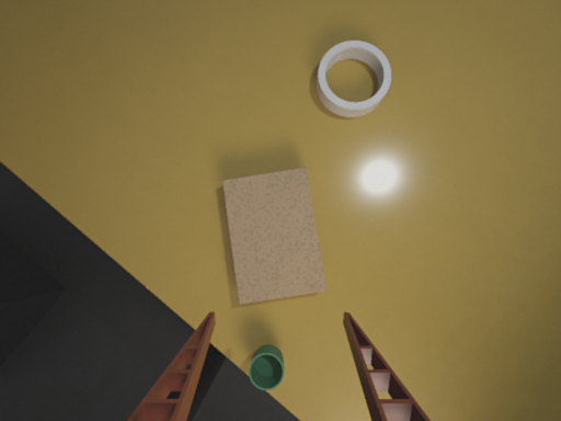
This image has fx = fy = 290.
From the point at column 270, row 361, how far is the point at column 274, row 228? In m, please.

0.165 metres.

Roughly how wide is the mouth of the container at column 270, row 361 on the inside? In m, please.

0.037 metres.

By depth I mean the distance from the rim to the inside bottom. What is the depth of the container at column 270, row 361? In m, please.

0.027 metres.

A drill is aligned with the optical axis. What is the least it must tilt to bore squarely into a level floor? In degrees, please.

6 degrees.

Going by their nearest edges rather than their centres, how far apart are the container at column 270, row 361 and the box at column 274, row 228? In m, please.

0.058 metres.

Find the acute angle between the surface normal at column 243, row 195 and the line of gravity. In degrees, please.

0 degrees.

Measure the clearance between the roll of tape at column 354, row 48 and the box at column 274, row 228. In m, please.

0.092 metres.

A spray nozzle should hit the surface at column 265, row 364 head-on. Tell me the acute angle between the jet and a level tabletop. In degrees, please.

90 degrees.

